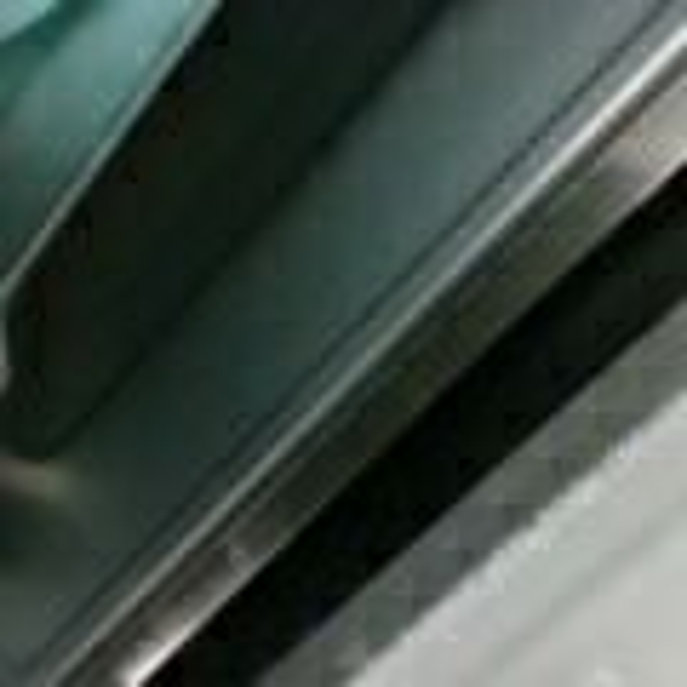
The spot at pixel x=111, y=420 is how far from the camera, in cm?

About 19.8 cm.

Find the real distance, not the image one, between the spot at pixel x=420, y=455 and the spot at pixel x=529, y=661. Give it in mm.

Looks like 46 mm.

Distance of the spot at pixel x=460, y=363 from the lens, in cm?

It's roughly 15.8 cm from the lens.

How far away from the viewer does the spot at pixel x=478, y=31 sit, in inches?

Its depth is about 6.4 in.

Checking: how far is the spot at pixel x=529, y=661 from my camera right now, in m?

Approximately 0.169 m.

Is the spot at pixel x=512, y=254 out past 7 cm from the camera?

Yep

